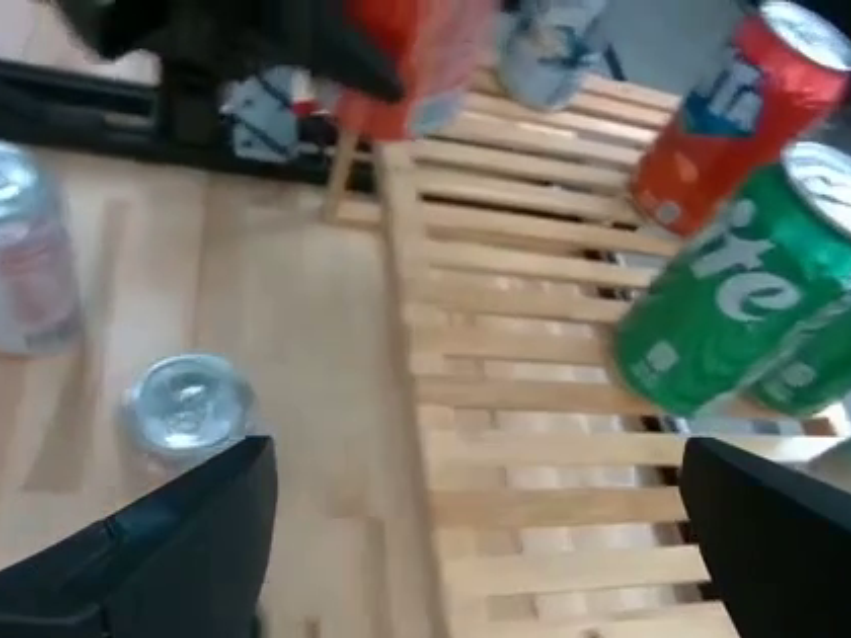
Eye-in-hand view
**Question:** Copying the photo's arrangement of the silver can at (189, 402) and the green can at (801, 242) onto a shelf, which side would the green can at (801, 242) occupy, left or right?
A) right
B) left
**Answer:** A

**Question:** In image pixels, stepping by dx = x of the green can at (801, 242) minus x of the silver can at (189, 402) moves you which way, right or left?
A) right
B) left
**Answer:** A

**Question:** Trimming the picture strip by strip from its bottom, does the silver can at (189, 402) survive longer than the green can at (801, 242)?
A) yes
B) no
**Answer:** B

